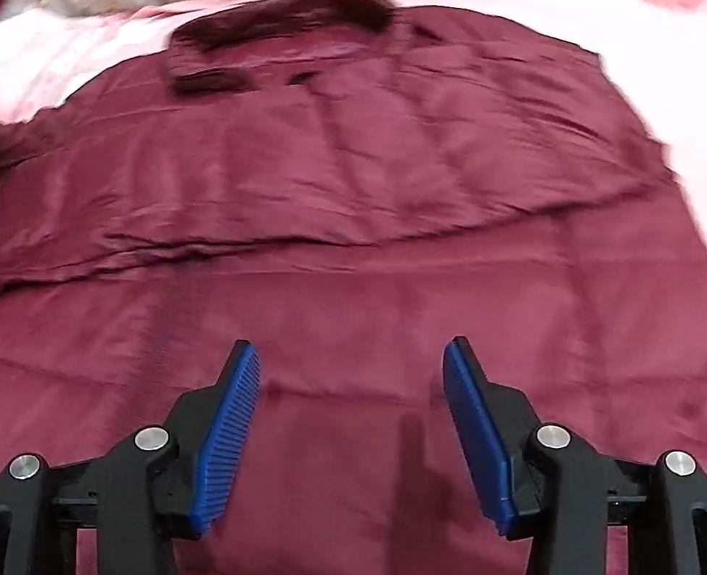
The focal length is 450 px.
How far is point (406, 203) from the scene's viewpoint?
0.762 feet

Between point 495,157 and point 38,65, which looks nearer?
point 495,157

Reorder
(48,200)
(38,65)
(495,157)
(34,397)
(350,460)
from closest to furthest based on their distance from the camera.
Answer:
(350,460) < (34,397) < (495,157) < (48,200) < (38,65)

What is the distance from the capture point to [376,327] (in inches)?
7.18

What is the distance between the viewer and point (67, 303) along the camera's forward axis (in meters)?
0.21

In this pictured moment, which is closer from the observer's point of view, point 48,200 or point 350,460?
point 350,460

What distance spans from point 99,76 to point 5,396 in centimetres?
37.7

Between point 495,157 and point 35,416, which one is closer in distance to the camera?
point 35,416

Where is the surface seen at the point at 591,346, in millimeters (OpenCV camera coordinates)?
(96, 26, 163)

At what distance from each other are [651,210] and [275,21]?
0.37 metres

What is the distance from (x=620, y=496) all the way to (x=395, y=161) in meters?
0.22

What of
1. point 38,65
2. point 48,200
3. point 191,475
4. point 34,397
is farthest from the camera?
point 38,65

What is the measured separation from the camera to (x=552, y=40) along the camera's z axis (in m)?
0.32

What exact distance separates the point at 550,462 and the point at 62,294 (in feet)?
0.81

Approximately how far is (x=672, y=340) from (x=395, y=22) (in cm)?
31.6

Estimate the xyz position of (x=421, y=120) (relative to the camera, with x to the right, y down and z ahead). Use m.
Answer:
(0.043, -0.105, 0.270)

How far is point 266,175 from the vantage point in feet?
0.85

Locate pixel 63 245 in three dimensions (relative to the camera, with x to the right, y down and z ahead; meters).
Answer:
(-0.184, -0.022, 0.243)

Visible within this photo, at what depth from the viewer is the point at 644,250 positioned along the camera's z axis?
18.6 cm

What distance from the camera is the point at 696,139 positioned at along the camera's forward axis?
0.877ft

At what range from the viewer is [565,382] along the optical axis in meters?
0.16

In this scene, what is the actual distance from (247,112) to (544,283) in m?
0.23

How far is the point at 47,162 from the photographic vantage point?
31.5 centimetres
